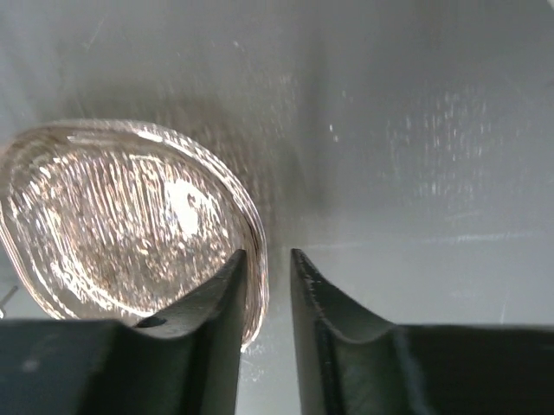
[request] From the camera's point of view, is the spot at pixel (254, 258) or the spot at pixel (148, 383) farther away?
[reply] The spot at pixel (254, 258)
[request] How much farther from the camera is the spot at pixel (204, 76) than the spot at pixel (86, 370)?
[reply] ~4.7 inches
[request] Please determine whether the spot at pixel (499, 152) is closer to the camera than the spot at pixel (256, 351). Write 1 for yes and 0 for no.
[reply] 1
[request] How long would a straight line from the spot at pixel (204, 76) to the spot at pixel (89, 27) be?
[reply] ~2.2 inches
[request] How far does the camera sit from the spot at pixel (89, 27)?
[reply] ~5.9 inches
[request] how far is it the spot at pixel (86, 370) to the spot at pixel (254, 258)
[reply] ~5.5 inches
